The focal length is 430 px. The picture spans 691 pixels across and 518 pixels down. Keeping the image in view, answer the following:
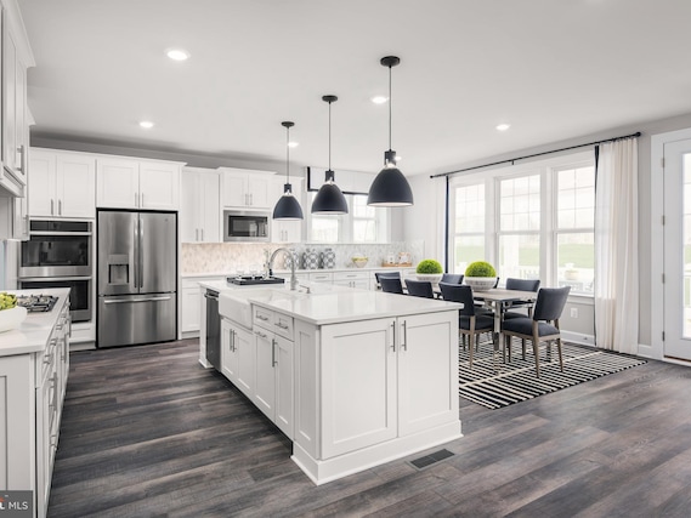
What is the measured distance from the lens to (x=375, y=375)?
2554 mm

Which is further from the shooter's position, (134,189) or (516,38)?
(134,189)

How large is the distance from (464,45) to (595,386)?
315 centimetres

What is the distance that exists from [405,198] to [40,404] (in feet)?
8.32

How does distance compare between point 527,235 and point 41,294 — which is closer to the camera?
point 41,294

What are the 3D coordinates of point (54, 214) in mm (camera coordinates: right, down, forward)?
(-3487, -537, 5115)

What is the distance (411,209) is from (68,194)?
18.8 ft

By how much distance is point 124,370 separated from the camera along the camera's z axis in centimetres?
443

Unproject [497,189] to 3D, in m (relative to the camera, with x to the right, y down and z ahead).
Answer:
(2.38, -1.09, 6.85)

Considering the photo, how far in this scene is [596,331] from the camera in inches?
215

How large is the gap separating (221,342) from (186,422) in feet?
3.25

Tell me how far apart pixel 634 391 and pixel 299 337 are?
3165 millimetres

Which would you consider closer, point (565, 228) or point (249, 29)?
point (249, 29)

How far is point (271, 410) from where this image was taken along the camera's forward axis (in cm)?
296

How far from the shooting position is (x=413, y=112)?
456 centimetres

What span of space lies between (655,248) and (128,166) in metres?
6.40

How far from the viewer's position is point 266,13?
2.66 m

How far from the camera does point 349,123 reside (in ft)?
16.1

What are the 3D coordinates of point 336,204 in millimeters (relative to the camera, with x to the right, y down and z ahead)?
(-80, -499, 3958)

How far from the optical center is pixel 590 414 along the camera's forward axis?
332 cm

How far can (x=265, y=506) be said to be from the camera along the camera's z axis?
6.96ft

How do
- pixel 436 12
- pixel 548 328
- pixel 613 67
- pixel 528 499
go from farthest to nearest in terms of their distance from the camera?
pixel 548 328 → pixel 613 67 → pixel 436 12 → pixel 528 499

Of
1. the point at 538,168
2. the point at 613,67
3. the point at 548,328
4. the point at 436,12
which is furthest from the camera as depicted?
the point at 538,168
